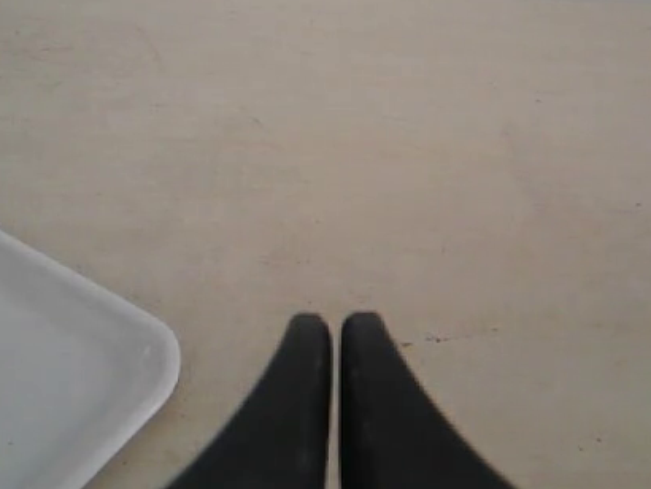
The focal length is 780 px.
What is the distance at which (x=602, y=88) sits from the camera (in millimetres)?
544

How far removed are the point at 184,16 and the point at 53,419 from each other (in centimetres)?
37.3

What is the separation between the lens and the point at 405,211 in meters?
0.429

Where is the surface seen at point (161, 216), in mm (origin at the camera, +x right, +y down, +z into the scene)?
(-87, -15, 417)

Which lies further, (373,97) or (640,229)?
(373,97)

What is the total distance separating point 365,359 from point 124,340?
0.873 feet

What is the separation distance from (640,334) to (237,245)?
19.8 centimetres

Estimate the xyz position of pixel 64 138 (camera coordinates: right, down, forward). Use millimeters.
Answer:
(-155, -63, 468)

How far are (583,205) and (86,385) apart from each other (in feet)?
0.908

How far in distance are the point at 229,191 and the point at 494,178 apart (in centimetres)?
15.4

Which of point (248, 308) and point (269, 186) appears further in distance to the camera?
point (269, 186)

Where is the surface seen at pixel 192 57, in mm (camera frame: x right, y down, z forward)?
(-95, -133, 551)

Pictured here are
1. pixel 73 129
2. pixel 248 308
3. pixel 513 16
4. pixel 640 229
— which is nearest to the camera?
pixel 248 308

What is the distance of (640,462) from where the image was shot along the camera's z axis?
12.49 inches

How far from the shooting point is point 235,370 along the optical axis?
0.343 metres

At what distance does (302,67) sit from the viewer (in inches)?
21.59

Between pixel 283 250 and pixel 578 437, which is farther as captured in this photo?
pixel 283 250

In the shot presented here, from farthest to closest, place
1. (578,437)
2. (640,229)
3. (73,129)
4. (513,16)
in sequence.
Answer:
(513,16) → (73,129) → (640,229) → (578,437)

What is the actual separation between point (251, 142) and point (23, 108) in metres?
0.147

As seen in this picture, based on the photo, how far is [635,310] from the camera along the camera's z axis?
0.379m

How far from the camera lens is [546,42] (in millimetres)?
597

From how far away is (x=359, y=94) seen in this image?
52.3 centimetres

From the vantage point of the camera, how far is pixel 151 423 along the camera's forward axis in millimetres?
322
